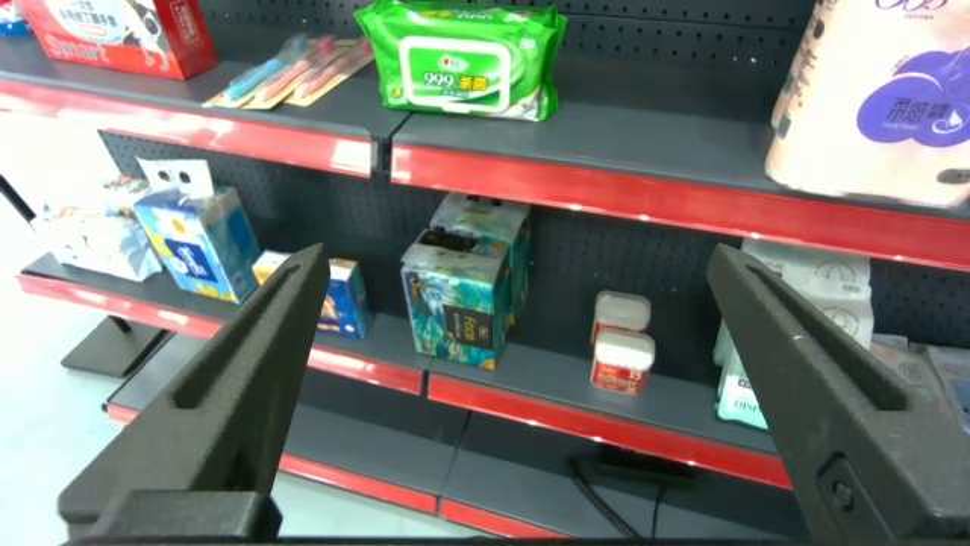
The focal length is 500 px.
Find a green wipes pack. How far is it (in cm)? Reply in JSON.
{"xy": [463, 53], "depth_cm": 49.3}
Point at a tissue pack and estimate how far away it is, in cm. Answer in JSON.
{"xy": [456, 282], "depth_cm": 66.5}
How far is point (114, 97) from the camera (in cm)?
58.2
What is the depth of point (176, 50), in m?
0.59
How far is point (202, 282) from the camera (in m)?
0.83
